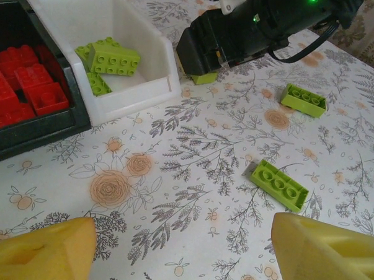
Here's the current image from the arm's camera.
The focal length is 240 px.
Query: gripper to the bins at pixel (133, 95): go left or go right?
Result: left
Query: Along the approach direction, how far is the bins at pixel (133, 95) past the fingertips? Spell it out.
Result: eight inches
